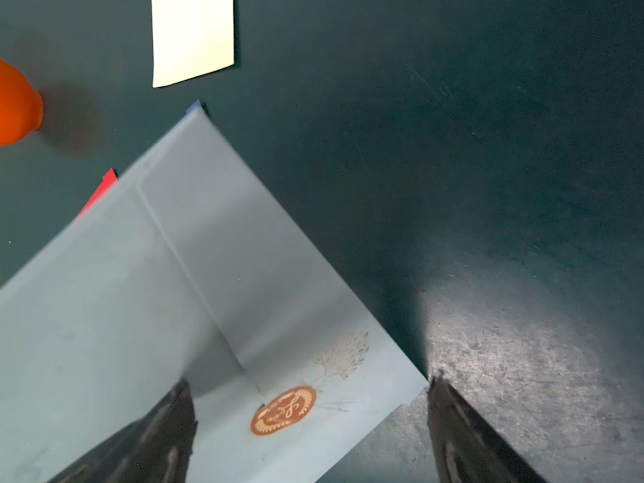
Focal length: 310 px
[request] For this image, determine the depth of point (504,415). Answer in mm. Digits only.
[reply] 202
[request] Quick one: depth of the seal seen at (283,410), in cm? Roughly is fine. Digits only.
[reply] 14
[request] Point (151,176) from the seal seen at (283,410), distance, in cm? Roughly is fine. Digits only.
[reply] 11
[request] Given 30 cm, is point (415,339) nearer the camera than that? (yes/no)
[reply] yes
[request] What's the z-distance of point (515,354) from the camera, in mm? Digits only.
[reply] 196
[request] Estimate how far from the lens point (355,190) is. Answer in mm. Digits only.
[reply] 227
